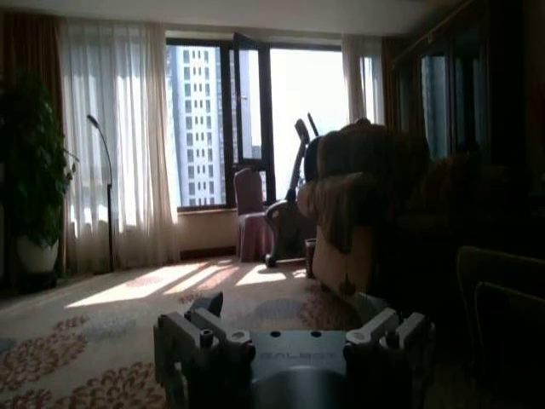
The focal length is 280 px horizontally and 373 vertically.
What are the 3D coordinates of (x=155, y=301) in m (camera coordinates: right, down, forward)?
(-0.943, 0.544, 2.164)

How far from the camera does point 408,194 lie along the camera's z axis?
205.5 centimetres

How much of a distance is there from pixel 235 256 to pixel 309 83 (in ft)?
7.230

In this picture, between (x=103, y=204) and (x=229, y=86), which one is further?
(x=229, y=86)

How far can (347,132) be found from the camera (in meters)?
2.016

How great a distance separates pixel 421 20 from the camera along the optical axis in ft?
12.273

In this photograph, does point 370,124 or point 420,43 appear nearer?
point 370,124

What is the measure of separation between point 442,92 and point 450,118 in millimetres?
295

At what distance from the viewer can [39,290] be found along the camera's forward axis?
2.629 meters

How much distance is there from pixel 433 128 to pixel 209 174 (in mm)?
2919

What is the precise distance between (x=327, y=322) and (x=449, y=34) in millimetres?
2901

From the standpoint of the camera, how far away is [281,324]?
5.273 ft

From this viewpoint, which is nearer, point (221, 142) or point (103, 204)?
point (103, 204)

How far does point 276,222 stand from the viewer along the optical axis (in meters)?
3.077

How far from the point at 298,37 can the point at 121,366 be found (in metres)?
3.769

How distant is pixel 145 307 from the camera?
204.2cm

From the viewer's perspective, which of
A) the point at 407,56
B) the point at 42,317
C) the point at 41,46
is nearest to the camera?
the point at 42,317

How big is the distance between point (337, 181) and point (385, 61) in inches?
126.53

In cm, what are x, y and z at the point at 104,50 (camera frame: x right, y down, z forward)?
(-210.1, -145.8, 337.2)

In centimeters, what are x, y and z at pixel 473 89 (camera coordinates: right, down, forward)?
(207.6, -93.8, 286.5)

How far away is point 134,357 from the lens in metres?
1.376

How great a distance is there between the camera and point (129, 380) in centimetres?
120.7

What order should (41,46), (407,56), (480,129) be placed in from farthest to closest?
(407,56) → (41,46) → (480,129)
